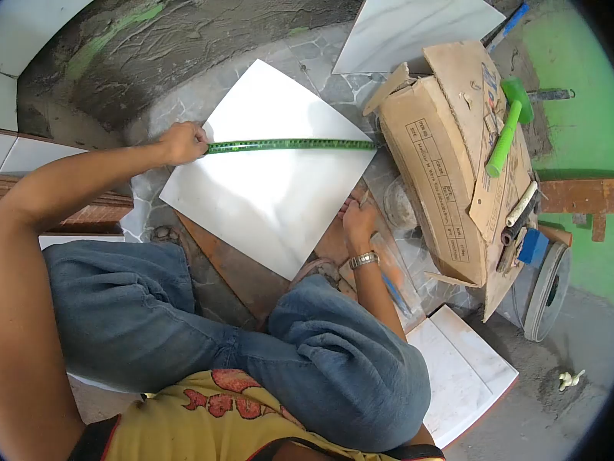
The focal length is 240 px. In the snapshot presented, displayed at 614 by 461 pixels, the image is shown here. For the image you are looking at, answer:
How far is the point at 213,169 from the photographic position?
47.8 centimetres

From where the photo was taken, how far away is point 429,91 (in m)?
0.29

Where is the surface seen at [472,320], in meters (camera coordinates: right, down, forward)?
(0.758, 0.402, 0.820)

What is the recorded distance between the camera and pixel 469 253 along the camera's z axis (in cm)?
38.1

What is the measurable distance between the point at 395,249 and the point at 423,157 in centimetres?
32.2

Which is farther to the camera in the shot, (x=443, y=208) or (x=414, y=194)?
(x=414, y=194)

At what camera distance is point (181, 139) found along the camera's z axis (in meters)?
0.34

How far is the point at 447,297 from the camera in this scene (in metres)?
0.72

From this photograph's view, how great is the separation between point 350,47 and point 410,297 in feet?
2.23

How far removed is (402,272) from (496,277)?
0.29 m

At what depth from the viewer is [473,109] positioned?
1.018ft

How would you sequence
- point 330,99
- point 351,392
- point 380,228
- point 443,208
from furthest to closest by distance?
point 380,228
point 330,99
point 443,208
point 351,392

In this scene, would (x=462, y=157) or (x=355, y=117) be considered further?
(x=355, y=117)

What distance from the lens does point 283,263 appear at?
22.16 inches

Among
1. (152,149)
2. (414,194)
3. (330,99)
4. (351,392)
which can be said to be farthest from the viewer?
(330,99)

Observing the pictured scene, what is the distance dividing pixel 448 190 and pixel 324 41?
477 millimetres

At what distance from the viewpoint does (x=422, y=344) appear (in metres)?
0.63

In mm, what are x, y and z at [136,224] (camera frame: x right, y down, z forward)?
(-416, -15, 473)

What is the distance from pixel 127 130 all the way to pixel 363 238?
60.1 centimetres

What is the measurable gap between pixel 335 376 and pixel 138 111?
63.7 centimetres

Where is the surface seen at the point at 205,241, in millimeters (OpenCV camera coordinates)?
(-238, 26, 521)

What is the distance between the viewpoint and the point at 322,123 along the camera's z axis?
1.656 ft

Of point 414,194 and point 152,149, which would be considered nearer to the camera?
point 152,149
